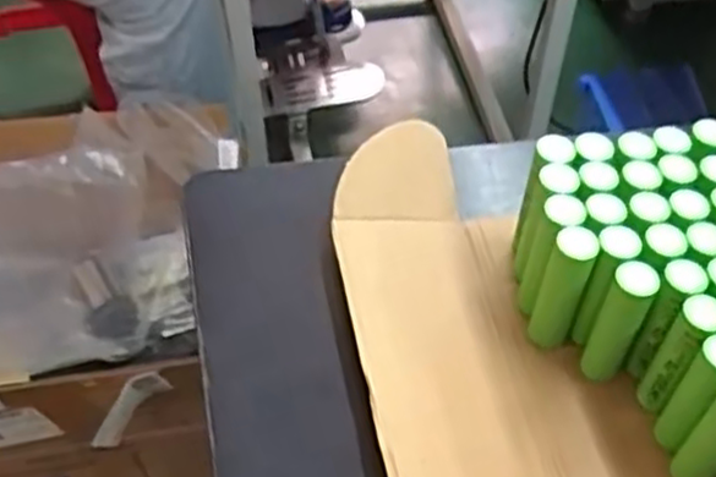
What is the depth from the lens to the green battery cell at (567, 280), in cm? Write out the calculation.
Edge pixels: (583, 227), (539, 348)
Real size across the line of sight ≈ 5.7 cm
Size in pixels = √((583 − 539)² + (348 − 227)²) = 129 px
Focal length ≈ 830 px
Distance from the camera = focal length × real size ÷ size in pixels = 830 × 5.7 ÷ 129 = 36.7 cm
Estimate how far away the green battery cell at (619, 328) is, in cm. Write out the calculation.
Edge pixels: (645, 262), (591, 380)
Real size across the line of sight ≈ 5.6 cm
Size in pixels = √((645 − 591)² + (380 − 262)²) = 130 px
Distance from the camera = focal length × real size ÷ size in pixels = 830 × 5.6 ÷ 130 = 35.8 cm
